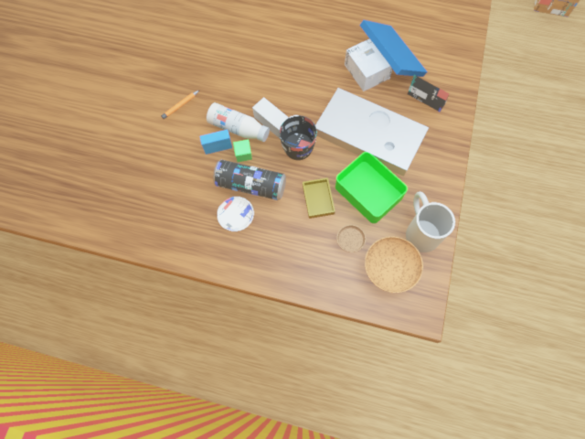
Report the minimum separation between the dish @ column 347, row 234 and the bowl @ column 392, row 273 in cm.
1.8 cm
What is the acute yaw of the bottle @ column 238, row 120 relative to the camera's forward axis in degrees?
62°
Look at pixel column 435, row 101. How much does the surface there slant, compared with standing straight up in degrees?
0°
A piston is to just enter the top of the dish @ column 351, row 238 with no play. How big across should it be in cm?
5.1 cm
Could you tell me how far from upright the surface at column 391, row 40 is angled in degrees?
53°
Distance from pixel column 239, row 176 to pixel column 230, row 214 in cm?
7.8 cm
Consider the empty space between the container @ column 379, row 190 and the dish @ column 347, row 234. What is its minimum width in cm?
2.5 cm
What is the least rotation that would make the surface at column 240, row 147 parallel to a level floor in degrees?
0°
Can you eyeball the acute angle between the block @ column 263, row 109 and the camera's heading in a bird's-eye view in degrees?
43°
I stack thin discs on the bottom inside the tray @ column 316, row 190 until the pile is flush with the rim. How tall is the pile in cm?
1.2 cm
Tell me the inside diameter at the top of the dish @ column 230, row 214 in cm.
6.7 cm
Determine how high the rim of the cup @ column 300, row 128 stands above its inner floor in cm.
5.7 cm
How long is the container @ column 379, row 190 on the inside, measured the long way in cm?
10.9 cm
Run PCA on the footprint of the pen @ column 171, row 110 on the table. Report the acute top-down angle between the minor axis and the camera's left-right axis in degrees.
51°
